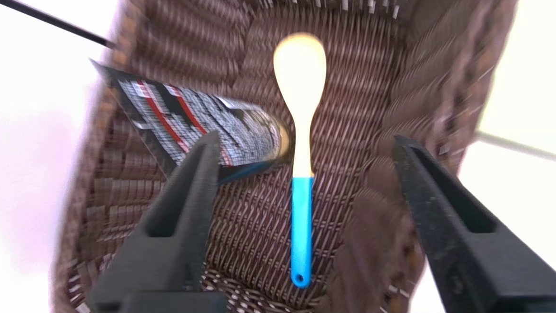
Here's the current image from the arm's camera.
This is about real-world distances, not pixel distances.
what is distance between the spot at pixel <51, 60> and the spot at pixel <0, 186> 7.1 centimeters
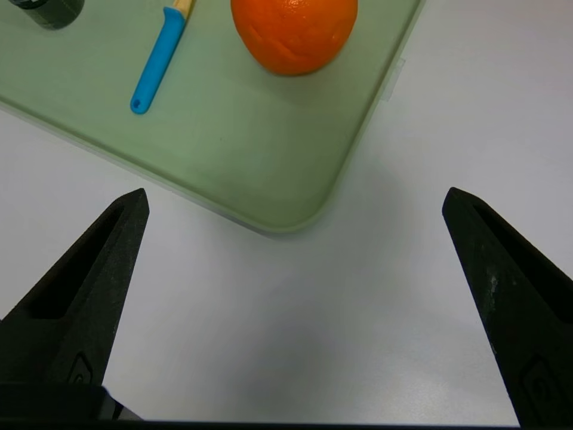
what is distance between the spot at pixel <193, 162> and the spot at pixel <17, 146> 15.2 centimeters
